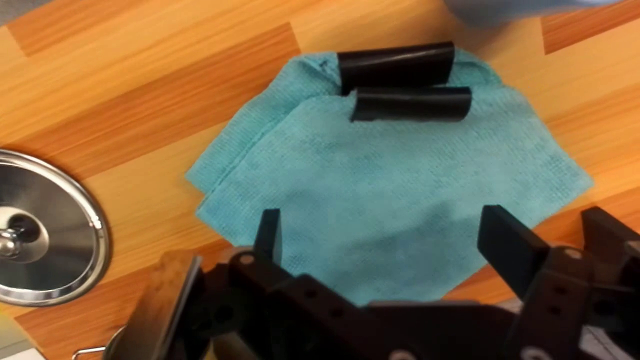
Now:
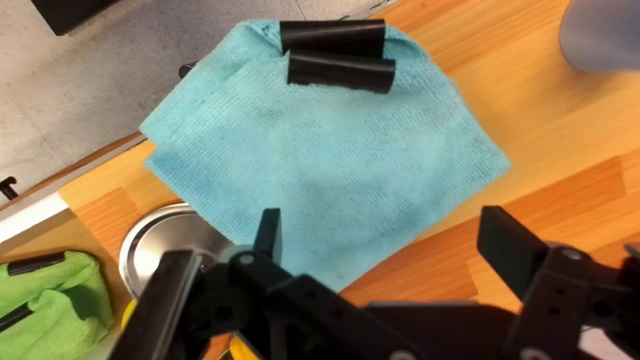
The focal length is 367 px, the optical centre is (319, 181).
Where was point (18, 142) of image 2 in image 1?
out of view
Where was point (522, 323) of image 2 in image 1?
on the gripper
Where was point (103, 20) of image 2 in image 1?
out of view
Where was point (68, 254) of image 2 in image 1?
out of view
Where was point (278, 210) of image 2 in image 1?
on the gripper
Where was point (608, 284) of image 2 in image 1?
on the gripper
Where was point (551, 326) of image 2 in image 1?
on the gripper
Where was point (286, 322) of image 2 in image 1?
on the gripper
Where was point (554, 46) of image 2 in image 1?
out of view
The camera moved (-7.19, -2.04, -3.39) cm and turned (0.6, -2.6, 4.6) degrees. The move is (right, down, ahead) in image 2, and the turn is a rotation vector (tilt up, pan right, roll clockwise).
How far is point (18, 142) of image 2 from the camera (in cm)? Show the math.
Match in image 1: out of view, so can't triangulate
Depth by eye ≈ 82.1 cm
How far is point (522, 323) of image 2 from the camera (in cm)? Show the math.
Match in image 1: it moves with the camera, so can't triangulate
Depth by eye ≈ 7.7 cm
